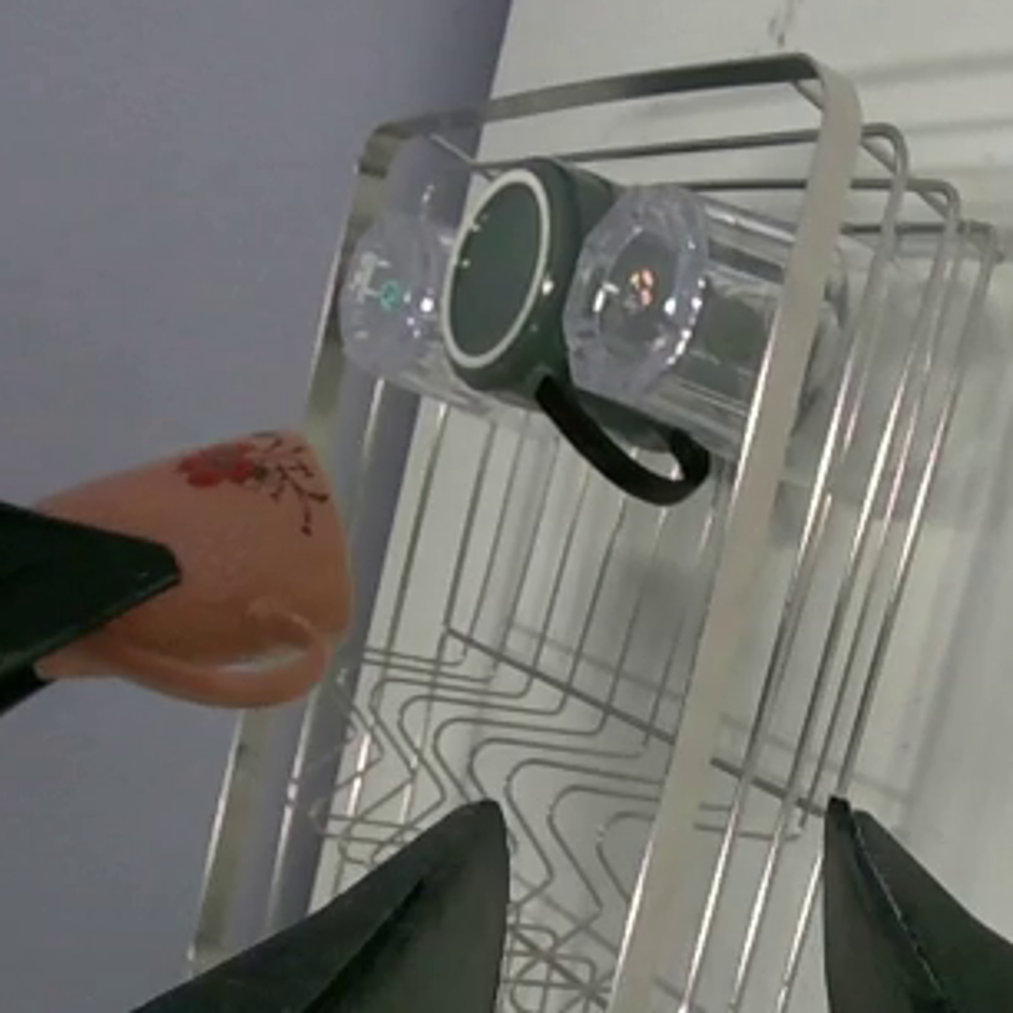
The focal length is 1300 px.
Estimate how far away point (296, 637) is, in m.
0.435
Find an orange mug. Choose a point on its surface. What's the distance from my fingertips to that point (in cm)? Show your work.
Where the fingertips would meet: pixel (657, 836), depth ≈ 14.9 cm
Orange mug: pixel (249, 624), depth ≈ 42.6 cm
Ahead = object depth - fingertip depth = 42.6 - 14.9 = 27.7 cm
Right of the fingertips ≈ -14.4 cm
Down from the fingertips ≈ -3.5 cm
Total distance = √(ahead² + right² + down²) = √(27.7² + (-14.4)² + (-3.5)²) = 31.4 cm
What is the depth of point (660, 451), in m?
0.530
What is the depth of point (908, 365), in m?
0.452
